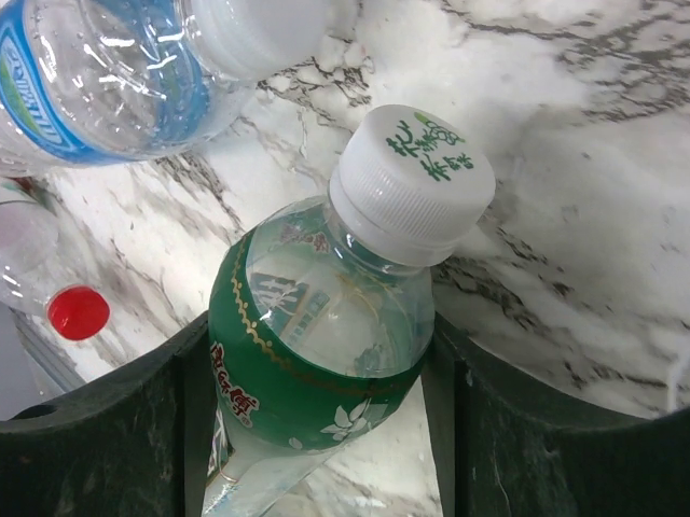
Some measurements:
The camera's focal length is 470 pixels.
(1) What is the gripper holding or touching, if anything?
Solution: The bottle with the green label
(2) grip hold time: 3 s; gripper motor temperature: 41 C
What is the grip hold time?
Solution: The grip hold time is 3 s.
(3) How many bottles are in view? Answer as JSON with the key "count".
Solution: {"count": 3}
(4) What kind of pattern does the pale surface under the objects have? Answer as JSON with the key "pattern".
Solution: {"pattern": "marble veins"}
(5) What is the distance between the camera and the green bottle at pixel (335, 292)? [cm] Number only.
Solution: 10.8
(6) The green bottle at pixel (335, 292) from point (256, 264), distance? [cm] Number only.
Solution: 2.1
